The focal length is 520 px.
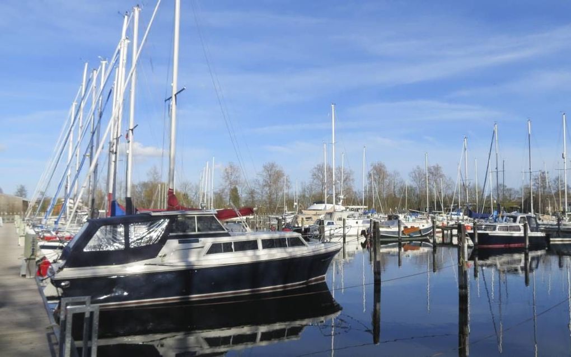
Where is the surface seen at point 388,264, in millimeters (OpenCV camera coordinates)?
(6196, 5188, 30969)

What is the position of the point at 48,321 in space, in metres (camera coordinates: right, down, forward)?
(-5.51, 3.32, 11.99)

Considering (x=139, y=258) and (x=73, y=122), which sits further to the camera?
(x=73, y=122)

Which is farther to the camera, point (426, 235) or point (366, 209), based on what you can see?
point (366, 209)

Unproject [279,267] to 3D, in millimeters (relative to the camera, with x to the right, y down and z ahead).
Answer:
(-238, 3302, 19094)

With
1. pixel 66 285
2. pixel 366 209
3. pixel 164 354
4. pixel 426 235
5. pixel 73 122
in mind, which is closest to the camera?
pixel 164 354

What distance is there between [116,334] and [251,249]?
568 cm

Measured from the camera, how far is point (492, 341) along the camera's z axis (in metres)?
13.9

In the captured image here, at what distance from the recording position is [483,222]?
46.7 meters

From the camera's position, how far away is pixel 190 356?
12.7 m

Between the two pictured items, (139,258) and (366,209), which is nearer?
(139,258)

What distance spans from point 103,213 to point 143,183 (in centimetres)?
3473

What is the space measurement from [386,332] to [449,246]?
3204 cm

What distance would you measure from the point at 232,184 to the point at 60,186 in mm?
46885

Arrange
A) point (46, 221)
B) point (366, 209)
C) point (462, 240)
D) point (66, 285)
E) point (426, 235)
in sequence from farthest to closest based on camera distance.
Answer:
point (366, 209), point (426, 235), point (46, 221), point (462, 240), point (66, 285)

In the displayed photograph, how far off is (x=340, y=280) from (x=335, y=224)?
948 inches

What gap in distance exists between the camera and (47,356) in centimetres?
941

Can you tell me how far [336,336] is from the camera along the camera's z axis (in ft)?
47.6

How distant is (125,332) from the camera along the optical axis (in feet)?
47.8

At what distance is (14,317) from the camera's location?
1234 centimetres

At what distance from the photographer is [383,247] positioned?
44469 millimetres

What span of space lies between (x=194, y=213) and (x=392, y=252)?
80.8 feet

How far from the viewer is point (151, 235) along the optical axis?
1697 cm
